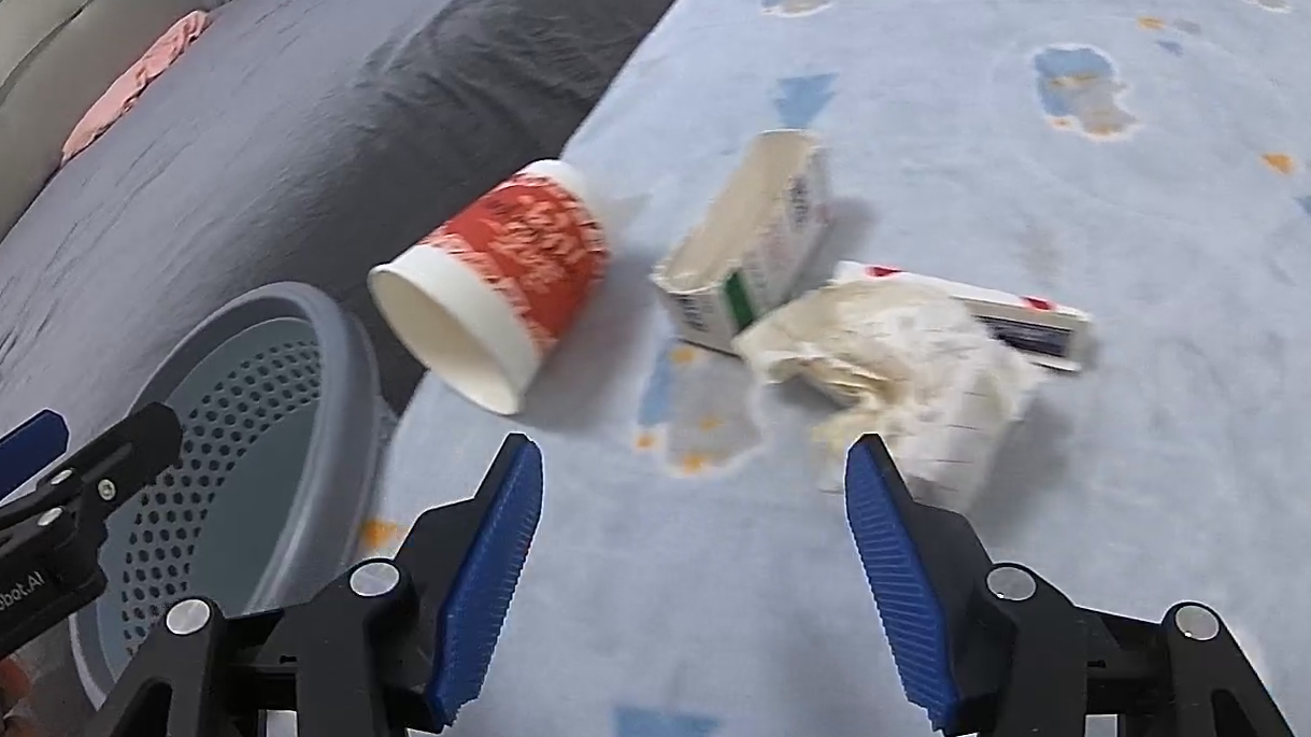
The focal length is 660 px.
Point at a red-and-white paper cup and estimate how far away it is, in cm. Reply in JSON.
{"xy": [483, 297], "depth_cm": 20.7}
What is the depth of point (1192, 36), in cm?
28.3
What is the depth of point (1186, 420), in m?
0.17
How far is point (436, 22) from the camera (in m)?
0.56
